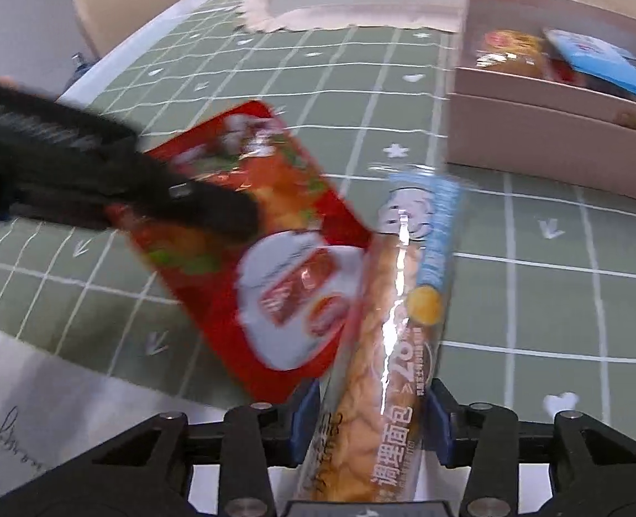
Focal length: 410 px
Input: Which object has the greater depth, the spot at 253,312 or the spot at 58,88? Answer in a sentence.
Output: Of the spot at 253,312 and the spot at 58,88, the camera is farther from the spot at 58,88.
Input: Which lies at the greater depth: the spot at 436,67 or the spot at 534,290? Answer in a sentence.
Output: Comparing how far the spot at 436,67 and the spot at 534,290 are from the camera, the farther is the spot at 436,67.
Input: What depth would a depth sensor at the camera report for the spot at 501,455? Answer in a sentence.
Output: The estimated depth of the spot at 501,455 from the camera is 6.4 cm.
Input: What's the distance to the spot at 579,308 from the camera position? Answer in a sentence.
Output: The spot at 579,308 has a depth from the camera of 16.8 cm.
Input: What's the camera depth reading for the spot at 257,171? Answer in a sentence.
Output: The spot at 257,171 sits 17.5 cm from the camera.
